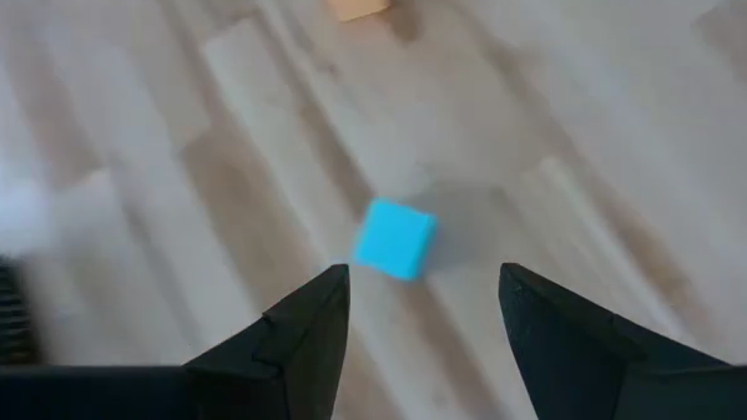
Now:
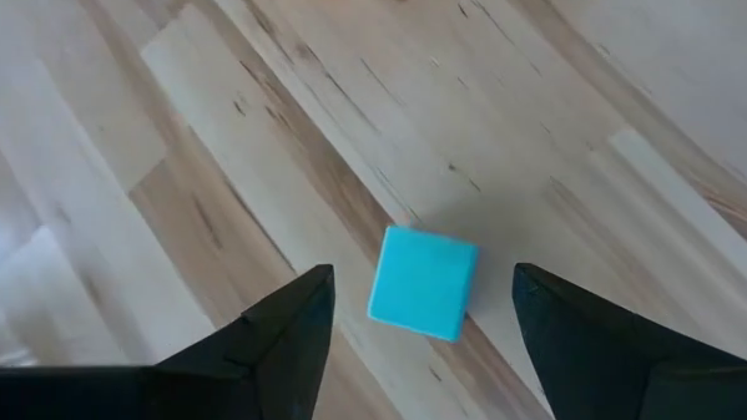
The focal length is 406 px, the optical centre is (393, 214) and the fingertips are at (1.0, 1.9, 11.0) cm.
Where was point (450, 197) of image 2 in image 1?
[420, 186]
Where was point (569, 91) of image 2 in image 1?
[517, 125]
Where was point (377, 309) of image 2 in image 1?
[359, 255]
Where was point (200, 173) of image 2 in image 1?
[235, 145]
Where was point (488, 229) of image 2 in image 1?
[446, 210]
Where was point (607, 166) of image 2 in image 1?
[536, 181]
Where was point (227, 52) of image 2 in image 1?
[269, 59]
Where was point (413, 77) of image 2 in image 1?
[408, 99]
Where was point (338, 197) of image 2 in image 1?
[340, 177]
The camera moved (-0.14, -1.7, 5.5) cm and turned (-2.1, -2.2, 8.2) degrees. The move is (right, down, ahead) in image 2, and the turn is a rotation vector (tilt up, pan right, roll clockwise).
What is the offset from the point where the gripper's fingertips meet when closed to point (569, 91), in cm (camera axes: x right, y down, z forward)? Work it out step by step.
Same point in image 1: (517, 125)
Lens distortion: small
With the camera's turn undone = (517, 125) rotated by (2.1, 2.2, -8.2) degrees = (520, 90)
Disparity in x = 520 - 569 = -49 px
Pixels from centre = 520 - 393 = 127 px
Depth = (focal length × move right - pixels from centre × move ahead) / disparity = (406 × (-0.14) - 127 × 5.5) / (-49) = (-56.84 - 698.5) / (-49) = -755.34 / (-49) = 15.4 cm
Right of the camera = (x - centre x) × depth / focal length = (569 - 393) × 15.4 / 406 = 6.7 cm
Down from the camera = (y - centre y) × depth / focal length = (91 - 214) × 15.4 / 406 = -4.7 cm
From the fingertips = (right, down, depth) - fingertips = (6.7, -4.7, 15.4) - (1.0, 1.9, 11.0) = (5.7, -6.6, 4.4) cm
Between the fingers? no
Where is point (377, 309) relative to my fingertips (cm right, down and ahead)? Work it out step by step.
Same point in image 1: (359, 255)
Lens distortion: small
With the camera's turn undone = (359, 255) rotated by (2.1, 2.2, -8.2) degrees = (380, 243)
Disparity in y = 243 - 309 = -66 px
Pixels from centre = 243 - 214 = 29 px
Depth = (focal length × move down - pixels from centre × move ahead) / disparity = (406 × (-1.7) - 29 × 5.5) / (-66) = (-690.2 - 159.5) / (-66) = -849.7 / (-66) = 12.9 cm
Right of the camera = (x - centre x) × depth / focal length = (377 - 393) × 12.9 / 406 = -0.5 cm
Down from the camera = (y - centre y) × depth / focal length = (309 - 214) × 12.9 / 406 = 3.0 cm
From the fingertips = (right, down, depth) - fingertips = (-0.5, 3.0, 12.9) - (1.0, 1.9, 11.0) = (-1.5, 1.1, 1.9) cm
Between the fingers? maybe
